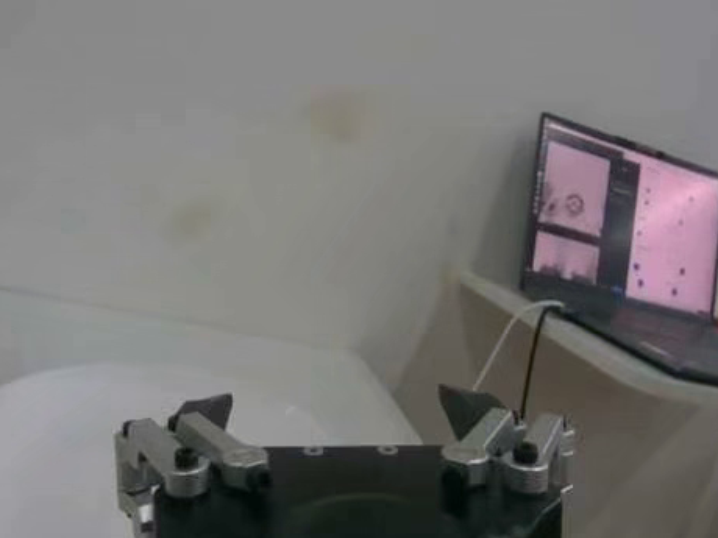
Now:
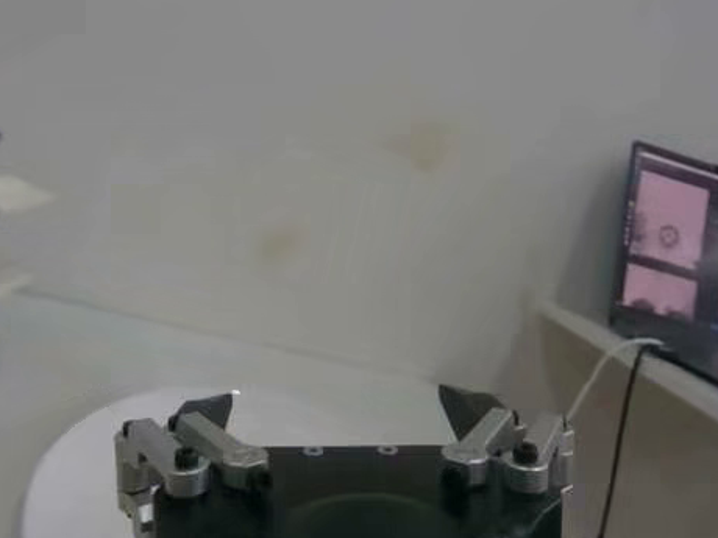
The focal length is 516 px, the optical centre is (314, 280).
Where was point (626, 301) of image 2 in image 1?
[535, 267]
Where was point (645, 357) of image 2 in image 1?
[547, 318]
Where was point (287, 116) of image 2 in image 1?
[197, 84]
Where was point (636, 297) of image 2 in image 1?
[544, 262]
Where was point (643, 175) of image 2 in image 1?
[551, 146]
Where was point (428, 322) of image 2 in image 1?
[349, 294]
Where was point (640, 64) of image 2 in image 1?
[547, 37]
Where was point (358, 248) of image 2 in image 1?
[276, 221]
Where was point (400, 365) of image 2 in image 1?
[323, 338]
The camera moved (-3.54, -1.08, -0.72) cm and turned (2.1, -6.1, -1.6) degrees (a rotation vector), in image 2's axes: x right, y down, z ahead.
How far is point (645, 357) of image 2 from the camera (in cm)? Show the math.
Same point in image 1: (547, 318)
Lens distortion: small
With the camera's turn undone = (547, 318) rotated by (-2.1, 6.1, 1.6) degrees = (616, 347)
Parallax in x = 616 − 645 = -29 px
Pixels from centre = 616 − 314 = 302 px
Depth = (focal length × move right − pixels from centre × move ahead) / parallax = (516 × (-3.54) − 302 × (-0.72)) / (-29) = (-1826.64 − (-217.44)) / (-29) = -1609.2 / (-29) = 55.5 cm
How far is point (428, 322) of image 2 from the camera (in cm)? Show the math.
Same point in image 1: (349, 294)
Lens distortion: small
With the camera's turn undone = (349, 294) rotated by (-2.1, 6.1, 1.6) degrees = (404, 315)
Parallax in x = 404 − 428 = -24 px
Pixels from centre = 404 − 314 = 90 px
Depth = (focal length × move right − pixels from centre × move ahead) / parallax = (516 × (-3.54) − 90 × (-0.72)) / (-24) = (-1826.64 − (-64.8)) / (-24) = -1761.84 / (-24) = 73.4 cm
